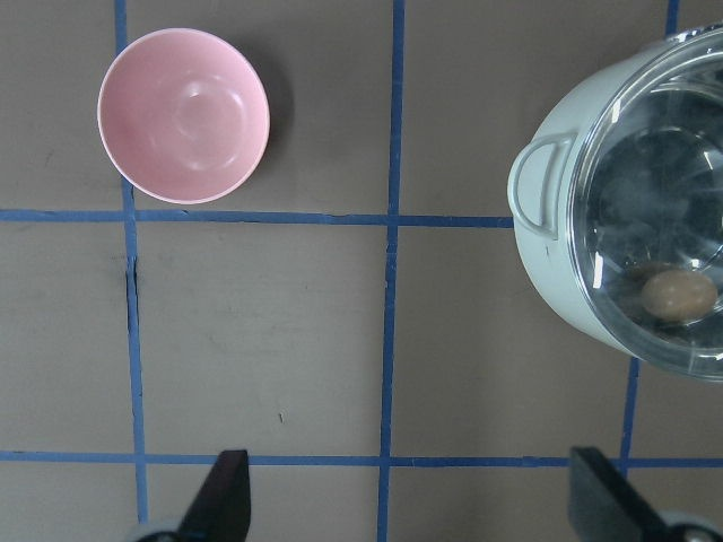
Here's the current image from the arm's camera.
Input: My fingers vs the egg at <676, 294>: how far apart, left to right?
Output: Around 0.240 m right.
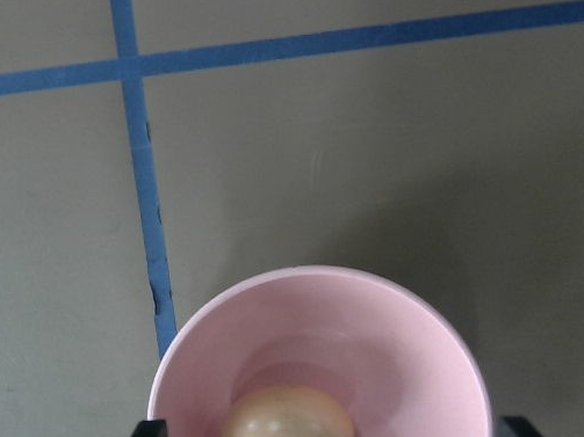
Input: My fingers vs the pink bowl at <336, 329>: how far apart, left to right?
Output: Around 0.011 m right.
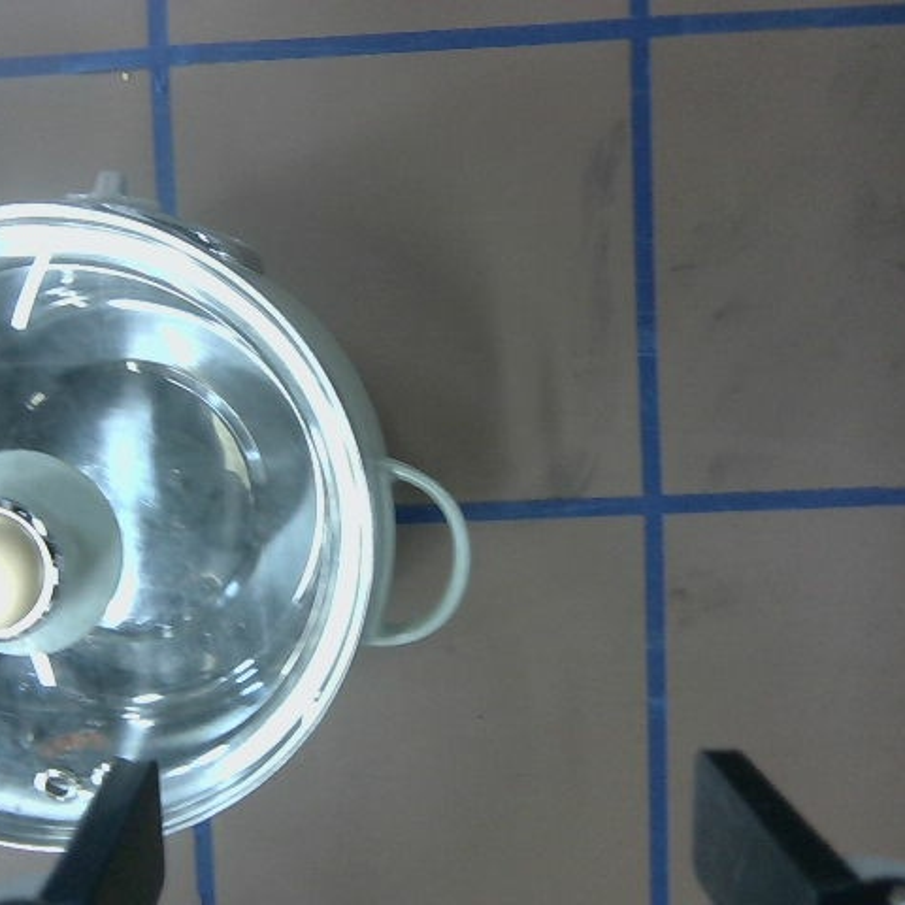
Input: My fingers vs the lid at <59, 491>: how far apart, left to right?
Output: Around 0.111 m left.
